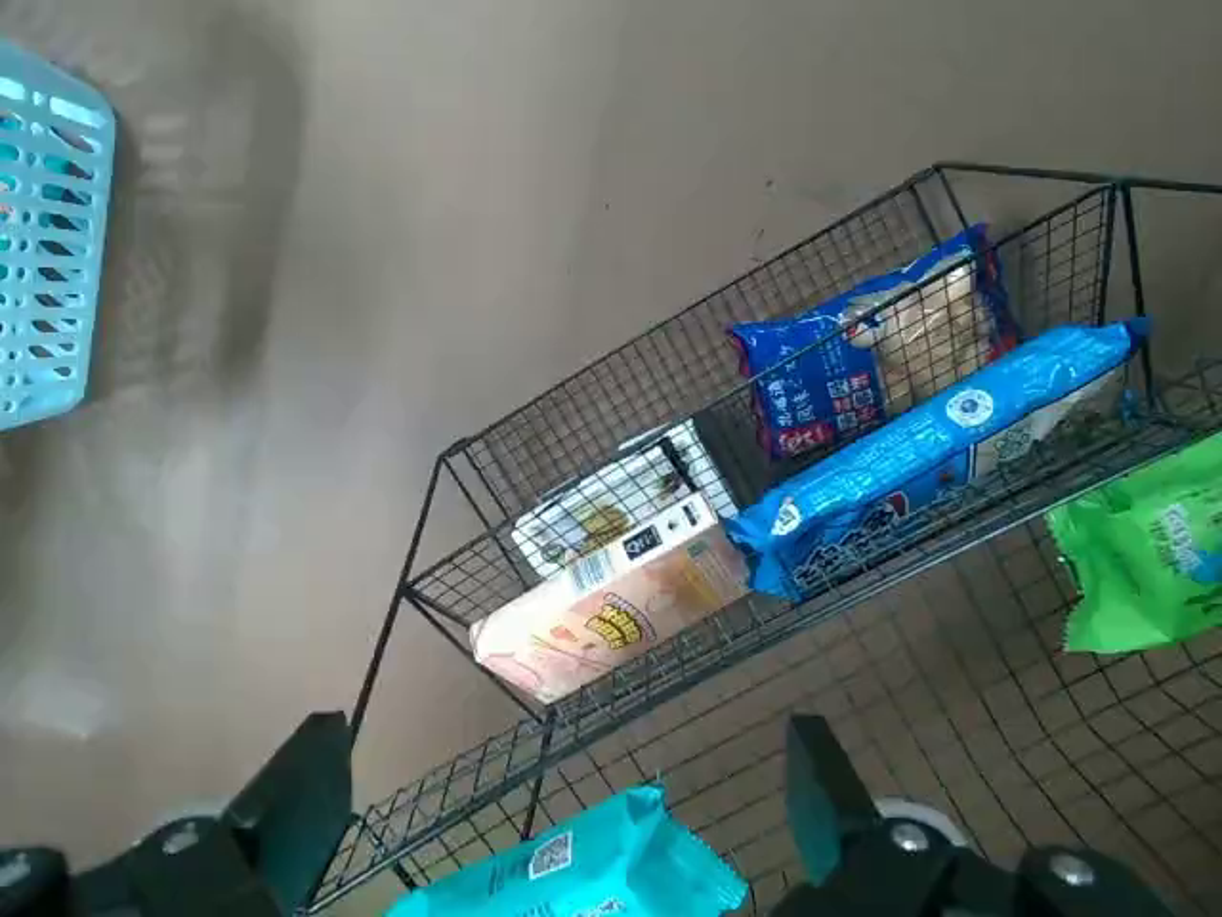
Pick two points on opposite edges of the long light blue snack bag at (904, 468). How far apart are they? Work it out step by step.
True size ≈ 23.1 cm
Endpoints: (751, 566), (1139, 319)
Apparent size = √((1139 - 751)² + (566 - 319)²) = 460 px
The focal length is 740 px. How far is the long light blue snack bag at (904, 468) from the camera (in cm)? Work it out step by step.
Distance from the camera = focal length × true size / apparent size = 740 × 23.1 / 460 = 37.2 cm
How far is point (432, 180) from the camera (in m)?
0.562
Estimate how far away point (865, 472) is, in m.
0.385
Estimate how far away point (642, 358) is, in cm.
57.7
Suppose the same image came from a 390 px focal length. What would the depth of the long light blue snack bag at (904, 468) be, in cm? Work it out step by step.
Distance from the camera = focal length × true size / apparent size = 390 × 23.1 / 460 = 19.6 cm
